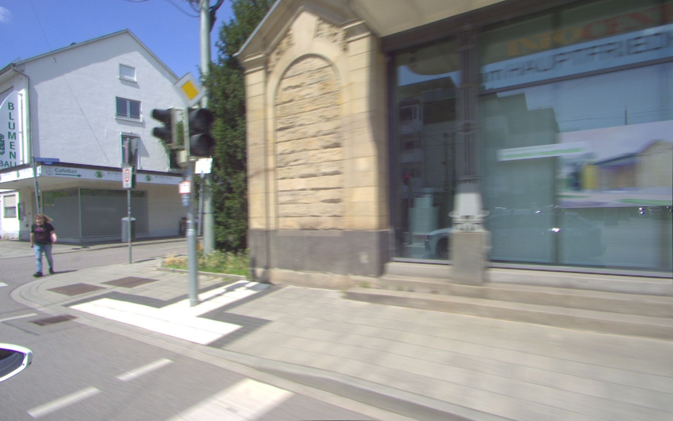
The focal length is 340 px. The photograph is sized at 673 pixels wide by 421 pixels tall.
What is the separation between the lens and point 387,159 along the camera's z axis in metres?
5.96

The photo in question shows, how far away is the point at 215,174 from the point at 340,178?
4471 millimetres

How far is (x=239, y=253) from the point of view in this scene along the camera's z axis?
910 cm

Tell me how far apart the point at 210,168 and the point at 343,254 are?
4867 millimetres

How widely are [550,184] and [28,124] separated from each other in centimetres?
2709

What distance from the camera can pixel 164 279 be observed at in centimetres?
752

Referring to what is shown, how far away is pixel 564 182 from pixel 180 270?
790 cm

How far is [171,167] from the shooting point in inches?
1050

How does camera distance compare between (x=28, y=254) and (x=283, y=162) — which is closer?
(x=283, y=162)

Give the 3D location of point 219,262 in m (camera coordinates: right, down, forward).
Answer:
(-2.79, 1.04, 8.21)

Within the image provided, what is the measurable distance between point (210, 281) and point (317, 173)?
317 centimetres

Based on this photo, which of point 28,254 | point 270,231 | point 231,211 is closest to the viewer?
point 270,231

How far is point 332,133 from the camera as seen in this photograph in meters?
6.13

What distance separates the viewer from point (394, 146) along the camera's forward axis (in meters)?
6.05

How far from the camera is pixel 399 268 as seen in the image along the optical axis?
5.69 meters

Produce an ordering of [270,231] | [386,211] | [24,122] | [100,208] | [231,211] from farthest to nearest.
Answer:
[24,122], [100,208], [231,211], [270,231], [386,211]

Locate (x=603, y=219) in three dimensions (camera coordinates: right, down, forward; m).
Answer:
(3.63, 0.04, 4.69)

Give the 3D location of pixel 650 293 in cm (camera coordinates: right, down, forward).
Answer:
(372, 87, 408)

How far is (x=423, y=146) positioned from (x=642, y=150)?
6001 mm

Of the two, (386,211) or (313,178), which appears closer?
(386,211)

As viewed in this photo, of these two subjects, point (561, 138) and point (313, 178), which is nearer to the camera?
point (561, 138)

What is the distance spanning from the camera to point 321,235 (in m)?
6.19

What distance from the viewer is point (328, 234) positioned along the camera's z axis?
20.1 feet
